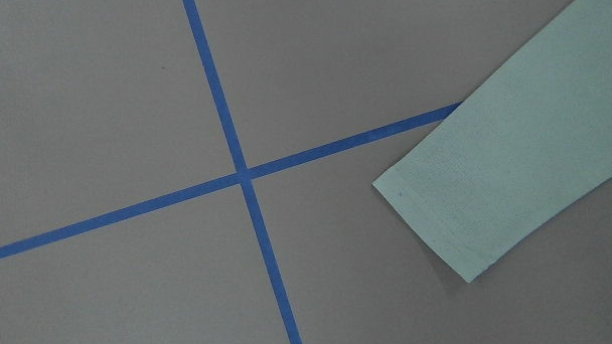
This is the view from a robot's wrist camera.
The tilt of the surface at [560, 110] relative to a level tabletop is 1°.
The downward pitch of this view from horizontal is 84°.
